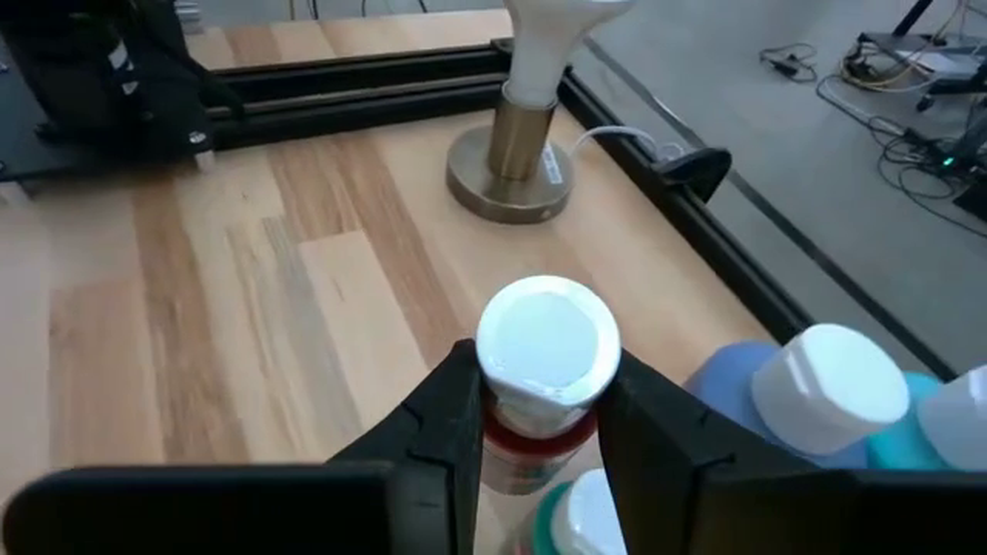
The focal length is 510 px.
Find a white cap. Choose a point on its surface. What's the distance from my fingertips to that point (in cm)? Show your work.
Where the fingertips would meet: at (541, 365), depth ≈ 10.9 cm
White cap: at (827, 387), depth ≈ 11.8 cm
Forward = object depth − fingertip depth = 11.8 − 10.9 = 0.9 cm
Right of the fingertips ≈ 6.9 cm
Down from the fingertips ≈ 0.7 cm
Total distance = √(forward² + right² + down²) = √(0.9² + 6.9² + 0.7²) = 7.0 cm
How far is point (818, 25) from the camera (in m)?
3.076
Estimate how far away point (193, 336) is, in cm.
27.2
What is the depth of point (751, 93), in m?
2.406
